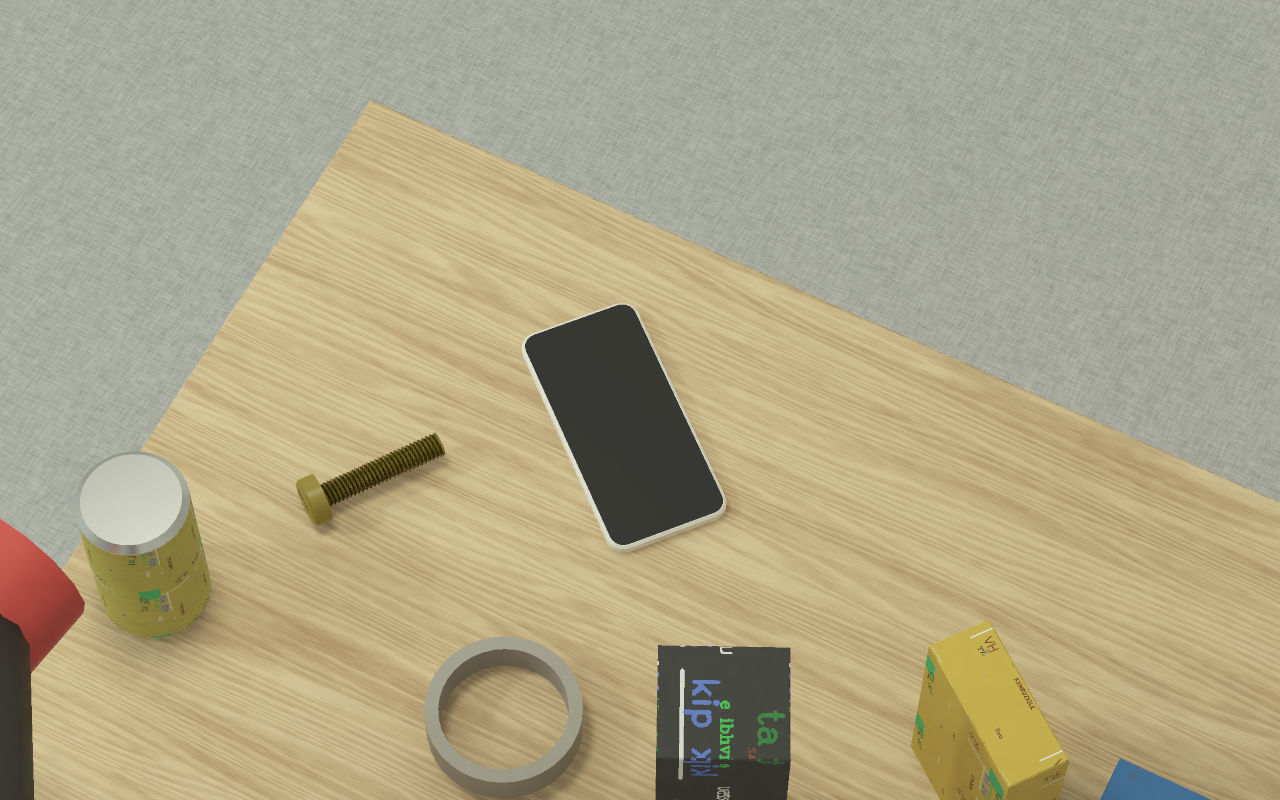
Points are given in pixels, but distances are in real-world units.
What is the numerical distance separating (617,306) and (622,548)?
6.56 inches

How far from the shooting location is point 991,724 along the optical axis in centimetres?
191.7

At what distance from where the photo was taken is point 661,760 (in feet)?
6.064

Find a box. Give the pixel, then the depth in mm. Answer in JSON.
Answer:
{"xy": [983, 724], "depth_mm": 1917}

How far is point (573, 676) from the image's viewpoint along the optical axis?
2.061 m

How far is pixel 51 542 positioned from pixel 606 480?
1142 millimetres

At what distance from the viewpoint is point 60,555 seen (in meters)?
3.153

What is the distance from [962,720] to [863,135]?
1.494 m

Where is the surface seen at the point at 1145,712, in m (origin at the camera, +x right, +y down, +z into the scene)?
(0.298, 0.184, 2.077)

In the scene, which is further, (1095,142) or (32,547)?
(1095,142)

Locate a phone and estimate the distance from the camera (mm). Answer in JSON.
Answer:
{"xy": [623, 427], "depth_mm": 2157}

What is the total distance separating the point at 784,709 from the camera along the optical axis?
6.100 ft

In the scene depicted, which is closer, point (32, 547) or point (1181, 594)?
point (32, 547)

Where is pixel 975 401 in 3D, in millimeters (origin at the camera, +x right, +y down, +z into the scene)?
(207, 1, 2175)

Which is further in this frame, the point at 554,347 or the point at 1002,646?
the point at 554,347

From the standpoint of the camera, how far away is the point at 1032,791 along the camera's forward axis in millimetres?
1924

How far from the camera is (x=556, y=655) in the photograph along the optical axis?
2067mm

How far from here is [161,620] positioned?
2.073 metres

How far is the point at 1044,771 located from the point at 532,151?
1.550 m
